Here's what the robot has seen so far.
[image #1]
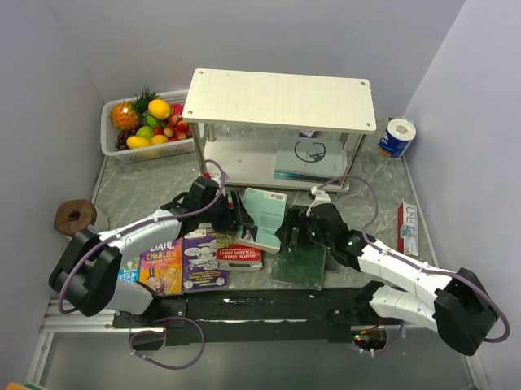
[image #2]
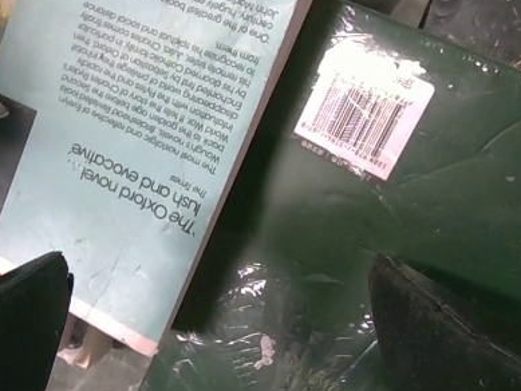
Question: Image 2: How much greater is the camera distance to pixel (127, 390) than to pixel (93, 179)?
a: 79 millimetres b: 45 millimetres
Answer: a

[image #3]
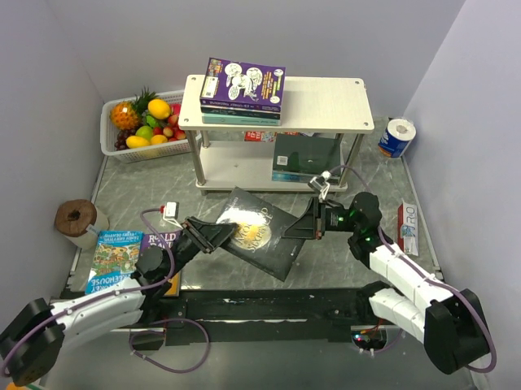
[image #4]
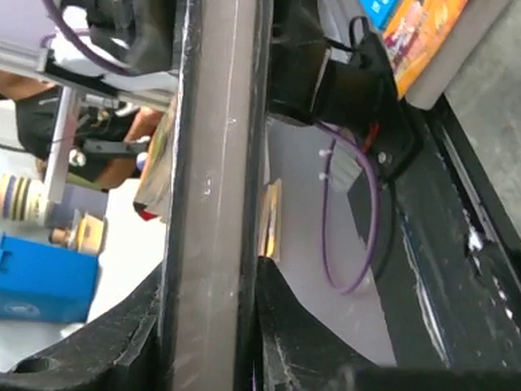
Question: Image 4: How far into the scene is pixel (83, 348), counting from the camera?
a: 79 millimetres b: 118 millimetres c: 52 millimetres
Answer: a

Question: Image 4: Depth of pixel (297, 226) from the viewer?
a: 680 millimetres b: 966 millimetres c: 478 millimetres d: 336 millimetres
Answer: a

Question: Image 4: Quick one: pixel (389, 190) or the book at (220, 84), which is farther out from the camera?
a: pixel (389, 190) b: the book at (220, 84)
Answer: a

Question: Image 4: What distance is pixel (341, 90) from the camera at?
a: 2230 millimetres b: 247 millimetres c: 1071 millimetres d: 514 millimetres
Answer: d

